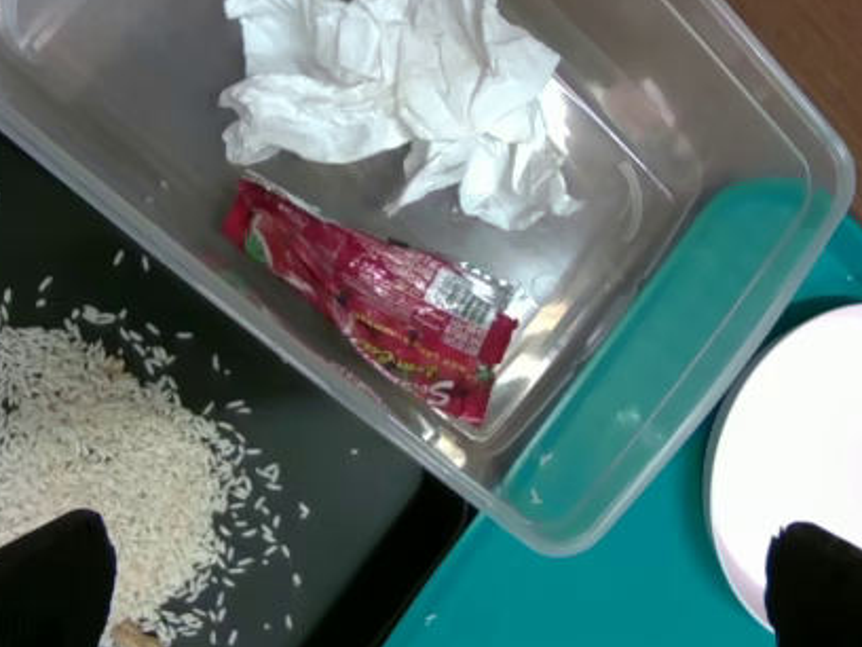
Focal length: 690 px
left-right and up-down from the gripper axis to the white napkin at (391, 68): left 2 centimetres; up 4 centimetres
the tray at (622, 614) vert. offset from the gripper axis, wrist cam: down 23 centimetres
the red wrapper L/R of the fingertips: left
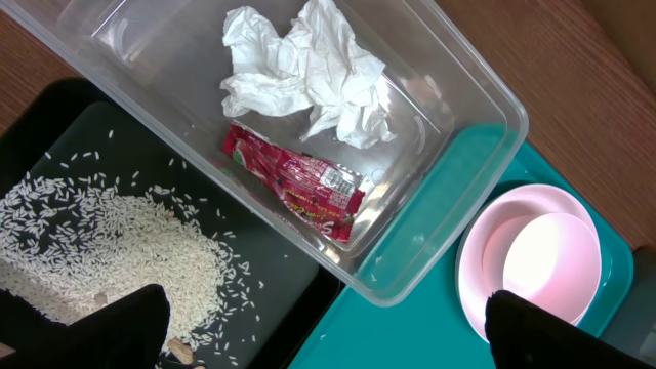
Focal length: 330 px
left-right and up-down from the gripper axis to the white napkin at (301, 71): left 2 centimetres; up 4 centimetres
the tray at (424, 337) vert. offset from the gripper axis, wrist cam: down 23 centimetres
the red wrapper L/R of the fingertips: left
